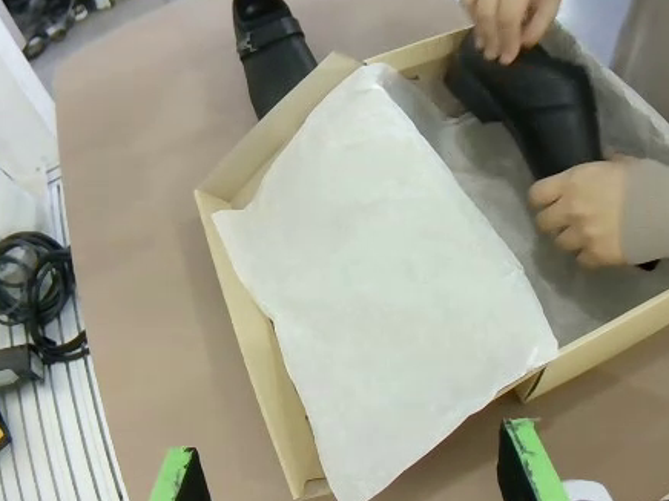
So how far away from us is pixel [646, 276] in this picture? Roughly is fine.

447 millimeters.

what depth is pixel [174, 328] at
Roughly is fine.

570 millimeters.

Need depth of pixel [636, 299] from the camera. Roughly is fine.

442 millimeters.

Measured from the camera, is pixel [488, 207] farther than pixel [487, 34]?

Yep.

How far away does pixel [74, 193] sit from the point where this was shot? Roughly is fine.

741 millimeters.

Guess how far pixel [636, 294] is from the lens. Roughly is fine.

444 millimeters.

